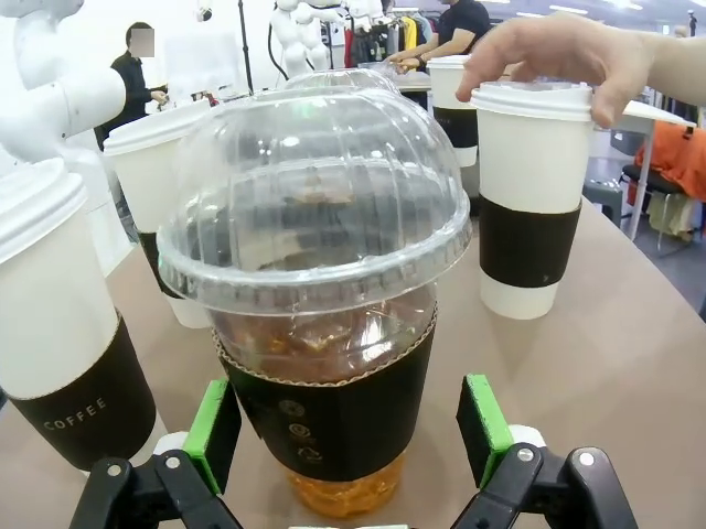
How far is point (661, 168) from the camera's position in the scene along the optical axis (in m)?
2.001

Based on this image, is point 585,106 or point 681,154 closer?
point 585,106

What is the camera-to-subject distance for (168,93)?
1885 mm

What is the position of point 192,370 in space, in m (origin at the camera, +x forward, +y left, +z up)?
(0.265, 0.115, -0.068)

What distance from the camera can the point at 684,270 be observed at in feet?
5.958

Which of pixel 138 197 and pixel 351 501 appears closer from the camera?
pixel 351 501

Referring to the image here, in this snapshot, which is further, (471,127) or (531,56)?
(471,127)

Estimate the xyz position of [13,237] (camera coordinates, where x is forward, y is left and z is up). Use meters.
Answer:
(0.096, 0.111, 0.013)

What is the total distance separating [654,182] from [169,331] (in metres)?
2.632

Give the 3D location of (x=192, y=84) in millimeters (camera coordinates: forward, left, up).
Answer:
(1969, 919, 1092)

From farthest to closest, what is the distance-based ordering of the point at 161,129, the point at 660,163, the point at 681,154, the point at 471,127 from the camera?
the point at 660,163 > the point at 681,154 > the point at 471,127 > the point at 161,129

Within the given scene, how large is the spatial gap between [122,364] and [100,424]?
1.22 inches

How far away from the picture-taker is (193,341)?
11.59 inches

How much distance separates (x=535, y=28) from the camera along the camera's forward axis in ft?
0.713

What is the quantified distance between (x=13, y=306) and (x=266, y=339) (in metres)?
0.099

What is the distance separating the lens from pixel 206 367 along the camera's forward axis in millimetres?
267

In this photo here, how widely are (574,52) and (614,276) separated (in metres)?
0.208

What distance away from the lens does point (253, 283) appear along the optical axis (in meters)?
0.073

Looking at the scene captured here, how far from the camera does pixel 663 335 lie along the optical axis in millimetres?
243

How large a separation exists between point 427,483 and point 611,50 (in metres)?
0.284

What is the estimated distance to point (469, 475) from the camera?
0.598 feet

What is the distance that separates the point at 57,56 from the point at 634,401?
2.974ft

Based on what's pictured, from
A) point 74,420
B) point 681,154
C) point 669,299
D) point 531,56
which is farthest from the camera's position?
point 681,154
